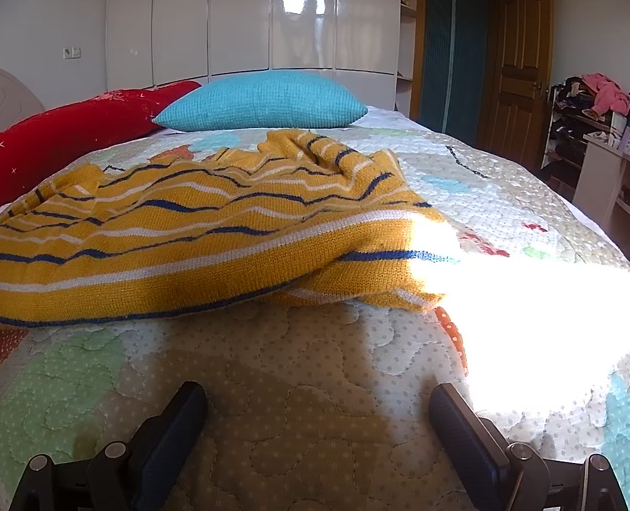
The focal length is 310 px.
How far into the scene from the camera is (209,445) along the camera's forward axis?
83mm

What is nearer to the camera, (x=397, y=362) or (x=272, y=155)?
(x=397, y=362)

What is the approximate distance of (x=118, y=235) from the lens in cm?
14.3

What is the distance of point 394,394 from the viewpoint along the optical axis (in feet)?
0.339

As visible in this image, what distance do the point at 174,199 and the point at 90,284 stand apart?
0.071 m

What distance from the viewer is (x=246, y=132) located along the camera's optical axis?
51.7 centimetres

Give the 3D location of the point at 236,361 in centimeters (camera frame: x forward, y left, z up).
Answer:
(11.5, 3.2, -4.2)

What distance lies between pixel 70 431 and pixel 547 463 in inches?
6.45

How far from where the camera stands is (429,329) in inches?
5.19

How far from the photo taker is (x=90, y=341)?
11.8 centimetres

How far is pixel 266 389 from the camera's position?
0.105m

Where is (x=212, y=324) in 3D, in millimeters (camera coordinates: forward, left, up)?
(133, 47, -30)

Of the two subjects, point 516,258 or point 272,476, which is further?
point 516,258

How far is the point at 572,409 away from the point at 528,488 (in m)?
0.077

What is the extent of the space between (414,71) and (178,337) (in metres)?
2.933

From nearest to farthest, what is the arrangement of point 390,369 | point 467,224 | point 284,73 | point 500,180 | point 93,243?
point 390,369, point 93,243, point 467,224, point 500,180, point 284,73

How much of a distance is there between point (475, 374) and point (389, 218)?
75 mm

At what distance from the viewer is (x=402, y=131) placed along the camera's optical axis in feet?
1.729

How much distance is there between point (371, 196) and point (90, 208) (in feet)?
0.776

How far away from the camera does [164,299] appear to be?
0.373 feet

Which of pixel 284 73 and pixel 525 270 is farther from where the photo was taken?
pixel 284 73

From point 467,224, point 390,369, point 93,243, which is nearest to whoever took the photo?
point 390,369

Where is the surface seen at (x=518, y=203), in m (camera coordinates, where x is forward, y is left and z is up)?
(0.279, -0.219, 0.065)
